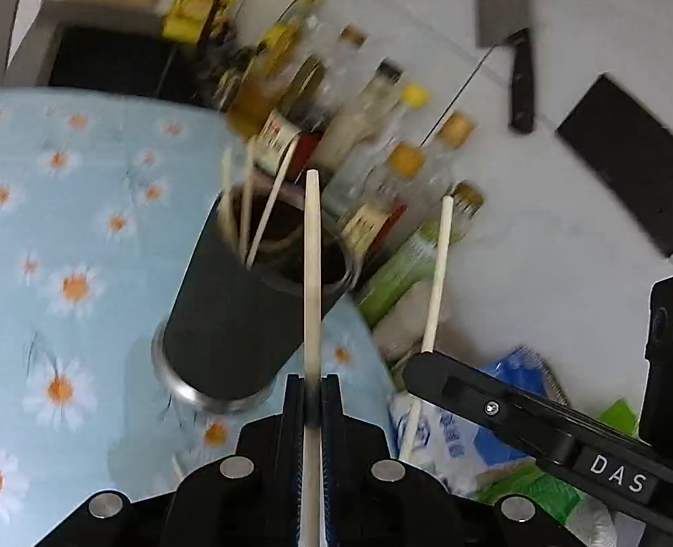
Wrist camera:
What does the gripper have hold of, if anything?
A pale wooden chopstick
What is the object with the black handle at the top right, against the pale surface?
A knife
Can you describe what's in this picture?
A black gripper with a pale wooden stick between its jaws is over a light blue, daisy-patterned surface, with a dark cup of similar sticks, a group of bottles and some plastic bags nearby.
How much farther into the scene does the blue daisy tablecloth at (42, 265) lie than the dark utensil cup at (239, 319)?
~3 in
